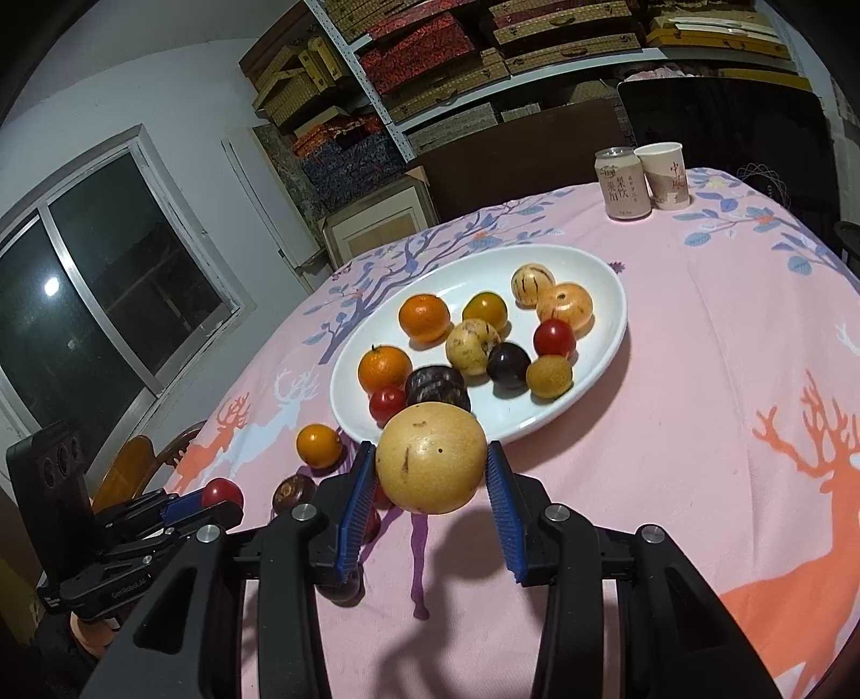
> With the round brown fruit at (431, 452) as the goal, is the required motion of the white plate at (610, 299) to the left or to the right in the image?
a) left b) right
a)
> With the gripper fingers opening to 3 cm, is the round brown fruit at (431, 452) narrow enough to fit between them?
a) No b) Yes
a)
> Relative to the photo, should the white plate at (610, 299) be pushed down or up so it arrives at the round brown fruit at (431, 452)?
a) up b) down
b)
